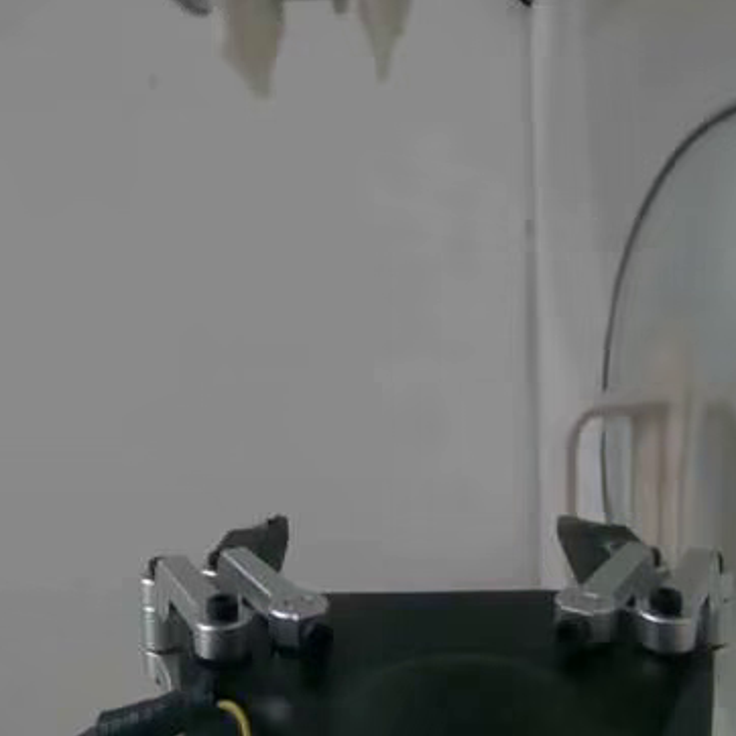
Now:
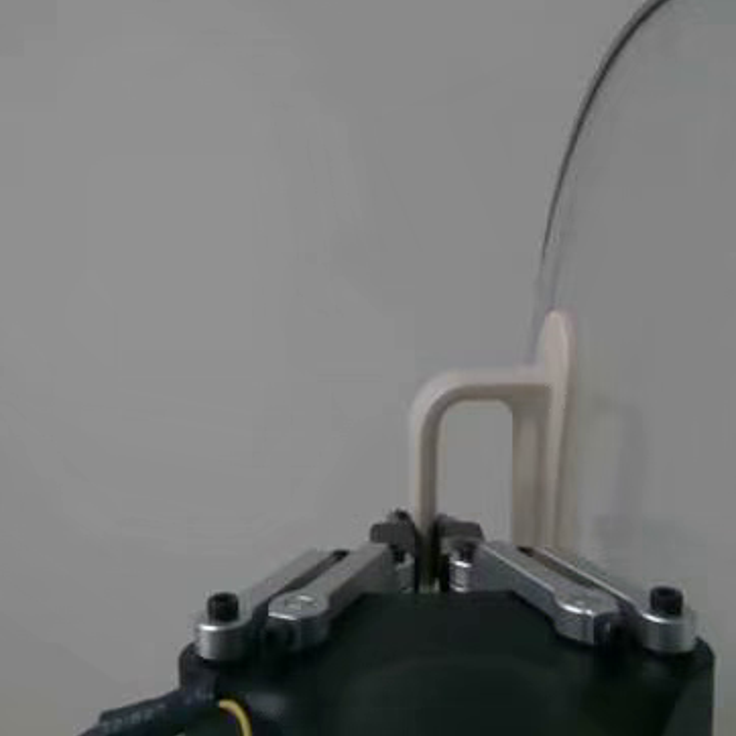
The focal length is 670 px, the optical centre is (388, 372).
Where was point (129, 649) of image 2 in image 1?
out of view
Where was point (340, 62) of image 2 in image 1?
[21, 69]
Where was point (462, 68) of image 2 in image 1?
[123, 59]
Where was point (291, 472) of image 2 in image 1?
[50, 431]
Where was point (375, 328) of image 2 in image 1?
[96, 288]
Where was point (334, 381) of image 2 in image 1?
[71, 341]
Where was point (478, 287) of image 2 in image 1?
[177, 239]
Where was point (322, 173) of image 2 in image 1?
[25, 163]
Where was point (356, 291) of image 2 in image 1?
[74, 259]
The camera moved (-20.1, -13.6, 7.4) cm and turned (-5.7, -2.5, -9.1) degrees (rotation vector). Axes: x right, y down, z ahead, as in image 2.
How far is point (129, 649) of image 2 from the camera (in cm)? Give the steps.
Same point in image 1: out of view, so can't triangulate
Depth by eye ~ 59.2 cm
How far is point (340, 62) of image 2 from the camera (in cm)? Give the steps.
Same point in image 1: (21, 69)
Lens distortion: small
With the camera's turn undone = (21, 69) rotated by (5.7, 2.5, 9.1) degrees = (98, -63)
Disparity in x = 98 - 340 = -242 px
Pixels from centre = 98 - 388 = -290 px
Depth = (focal length * move right - pixels from centre * move ahead) / disparity = (670 * (-20.1) - (-290) * 7.4) / (-242) = (-13467 - (-2146)) / (-242) = -11321 / (-242) = 46.8 cm
